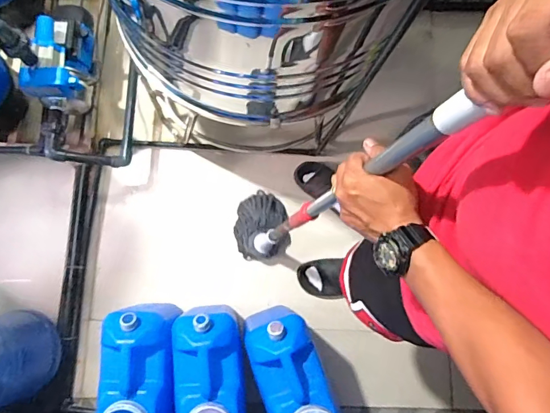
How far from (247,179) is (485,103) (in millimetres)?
1178

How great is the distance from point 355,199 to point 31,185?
1.31 meters

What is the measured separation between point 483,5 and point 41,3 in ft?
5.32

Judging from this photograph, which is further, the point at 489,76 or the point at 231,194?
the point at 231,194

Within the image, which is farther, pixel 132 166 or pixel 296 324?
pixel 132 166

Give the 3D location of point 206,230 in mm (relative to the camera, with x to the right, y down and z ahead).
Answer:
(-254, 86, 1502)

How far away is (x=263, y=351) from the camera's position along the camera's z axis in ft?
3.26

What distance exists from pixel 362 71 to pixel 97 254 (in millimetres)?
1030

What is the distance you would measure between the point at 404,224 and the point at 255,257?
35.93 inches

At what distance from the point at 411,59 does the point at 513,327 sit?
147.1cm

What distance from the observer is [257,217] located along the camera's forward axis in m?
1.36

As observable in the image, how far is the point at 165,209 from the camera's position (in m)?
1.52

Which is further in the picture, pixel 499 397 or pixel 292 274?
pixel 292 274

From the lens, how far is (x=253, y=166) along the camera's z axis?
4.719 feet

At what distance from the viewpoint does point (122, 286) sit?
1418 millimetres

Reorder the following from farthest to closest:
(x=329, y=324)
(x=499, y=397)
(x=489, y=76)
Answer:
(x=329, y=324), (x=499, y=397), (x=489, y=76)

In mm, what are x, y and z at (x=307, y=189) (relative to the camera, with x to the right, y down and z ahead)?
(103, -58, 1417)

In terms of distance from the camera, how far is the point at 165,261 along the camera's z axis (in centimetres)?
150.6

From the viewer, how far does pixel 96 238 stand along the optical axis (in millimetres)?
1401

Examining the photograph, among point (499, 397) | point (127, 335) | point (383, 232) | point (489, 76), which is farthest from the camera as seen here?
point (127, 335)

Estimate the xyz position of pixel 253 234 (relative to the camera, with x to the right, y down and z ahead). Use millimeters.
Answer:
(-75, 87, 1355)

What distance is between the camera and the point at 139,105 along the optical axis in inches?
59.17

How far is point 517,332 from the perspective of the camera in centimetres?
39.0
